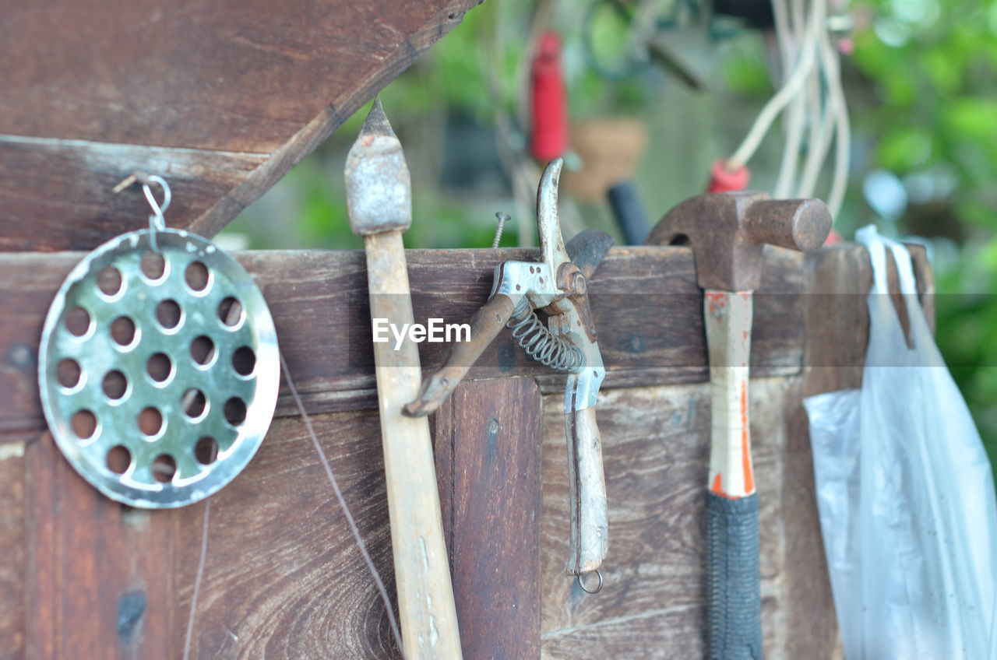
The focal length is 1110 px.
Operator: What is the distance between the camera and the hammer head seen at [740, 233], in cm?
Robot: approximately 58.9 centimetres
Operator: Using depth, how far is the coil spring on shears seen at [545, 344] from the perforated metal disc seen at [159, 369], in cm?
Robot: approximately 17.2 centimetres
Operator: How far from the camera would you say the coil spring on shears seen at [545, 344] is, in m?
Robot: approximately 0.513 metres
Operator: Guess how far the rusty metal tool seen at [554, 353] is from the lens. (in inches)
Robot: approximately 20.5 inches
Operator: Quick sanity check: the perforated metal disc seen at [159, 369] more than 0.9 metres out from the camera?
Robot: no
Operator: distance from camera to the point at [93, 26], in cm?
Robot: approximately 46.2 centimetres
